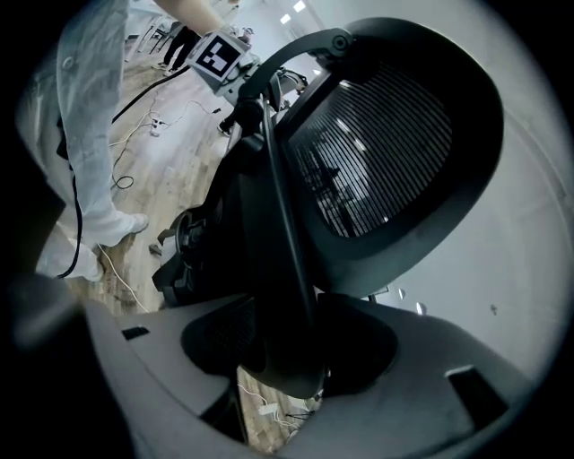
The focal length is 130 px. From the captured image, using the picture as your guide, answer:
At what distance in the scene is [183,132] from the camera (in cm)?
106.7

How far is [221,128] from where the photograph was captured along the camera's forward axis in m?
1.661

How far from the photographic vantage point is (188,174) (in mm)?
1035

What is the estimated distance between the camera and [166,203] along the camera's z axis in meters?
0.797

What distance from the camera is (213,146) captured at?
1.431m

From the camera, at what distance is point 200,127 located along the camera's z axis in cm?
130.6

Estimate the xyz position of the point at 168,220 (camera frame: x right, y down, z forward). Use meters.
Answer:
(-0.863, -0.045, 0.781)

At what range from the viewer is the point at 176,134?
98.2 cm

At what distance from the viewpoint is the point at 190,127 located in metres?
1.165

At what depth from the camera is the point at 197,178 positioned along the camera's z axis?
3.641 ft
